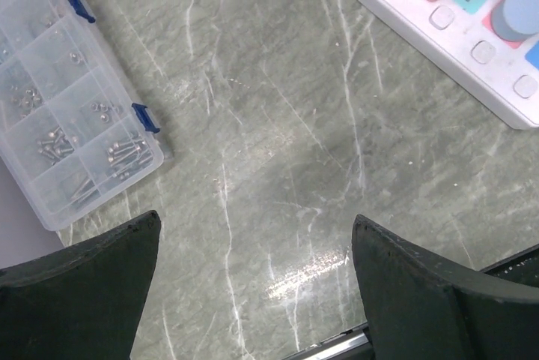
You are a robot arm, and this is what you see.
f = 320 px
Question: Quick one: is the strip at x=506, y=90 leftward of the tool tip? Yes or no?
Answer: no

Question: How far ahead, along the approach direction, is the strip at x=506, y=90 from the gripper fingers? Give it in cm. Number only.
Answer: 13.3

